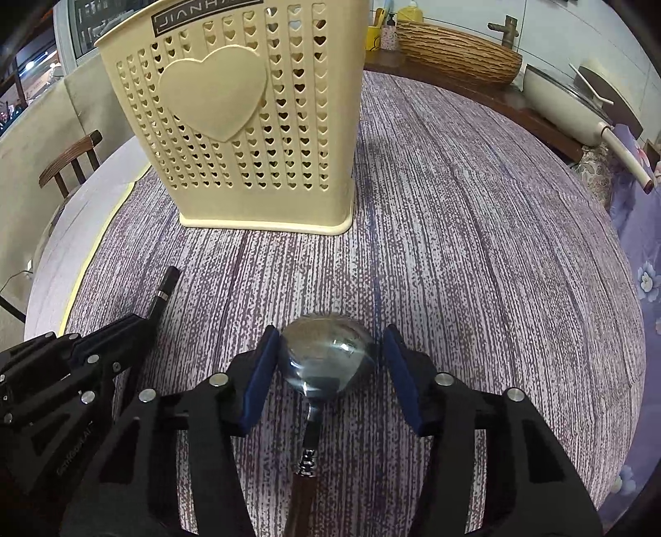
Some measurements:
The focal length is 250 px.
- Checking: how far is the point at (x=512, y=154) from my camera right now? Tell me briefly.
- Maybe 24.3 centimeters.
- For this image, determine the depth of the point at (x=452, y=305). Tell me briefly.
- It's about 13.4 centimeters away.
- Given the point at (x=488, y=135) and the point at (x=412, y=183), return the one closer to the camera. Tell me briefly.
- The closer one is the point at (x=412, y=183).
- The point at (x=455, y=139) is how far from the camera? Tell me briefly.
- I'd say 24.6 centimeters.
